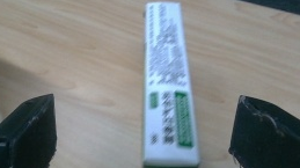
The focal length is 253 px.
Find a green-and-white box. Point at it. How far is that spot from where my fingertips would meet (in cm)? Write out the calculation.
Where the fingertips would meet: at (138, 113), depth ≈ 11.2 cm
Green-and-white box: at (168, 111), depth ≈ 13.8 cm
Ahead = object depth - fingertip depth = 13.8 - 11.2 = 2.6 cm
Right of the fingertips ≈ 1.8 cm
Down from the fingertips ≈ 0.0 cm
Distance = sqrt(ahead^2 + right^2 + down^2) = sqrt(2.6^2 + 1.8^2 + 0.0^2) = 3.2 cm
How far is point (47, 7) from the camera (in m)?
0.380
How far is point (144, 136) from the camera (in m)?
0.134
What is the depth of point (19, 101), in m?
0.269
